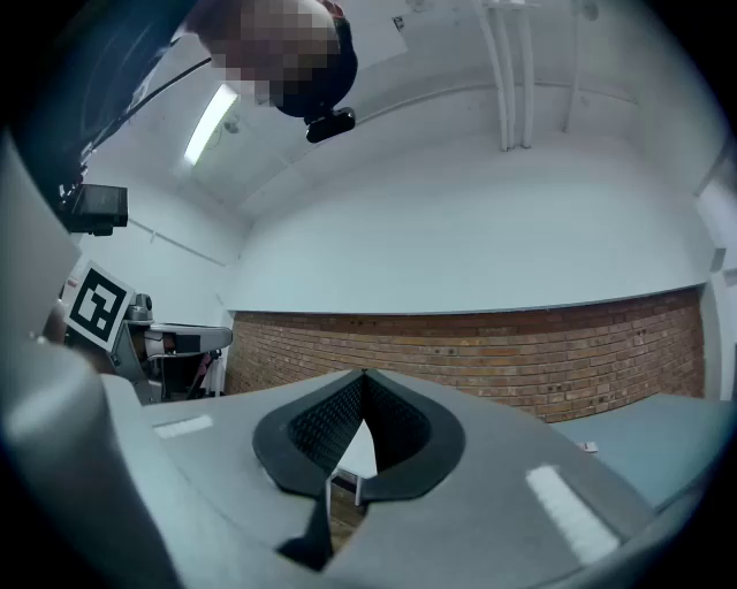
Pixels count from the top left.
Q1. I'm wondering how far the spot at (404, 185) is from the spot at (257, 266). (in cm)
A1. ~200.5 cm.

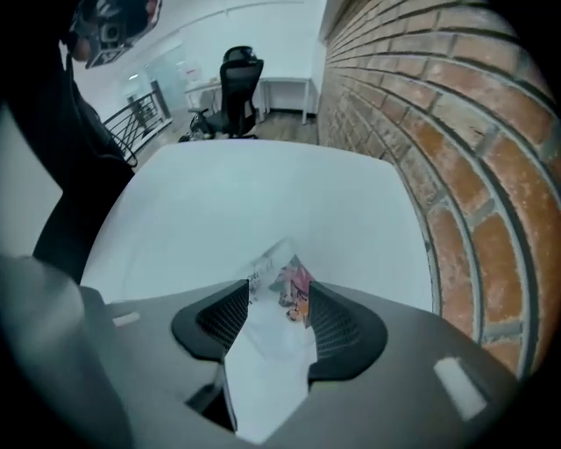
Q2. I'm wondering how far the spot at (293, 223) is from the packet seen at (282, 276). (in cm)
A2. ~5.8 cm.

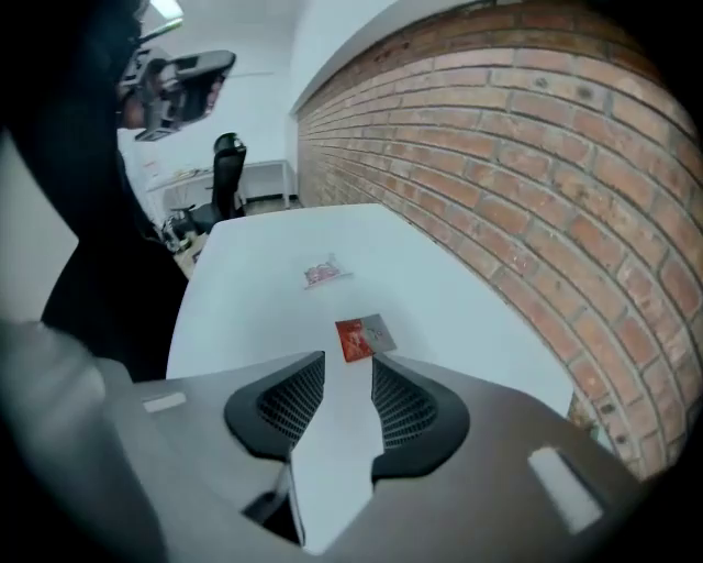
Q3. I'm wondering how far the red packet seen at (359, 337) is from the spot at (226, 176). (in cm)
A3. ~142.0 cm.

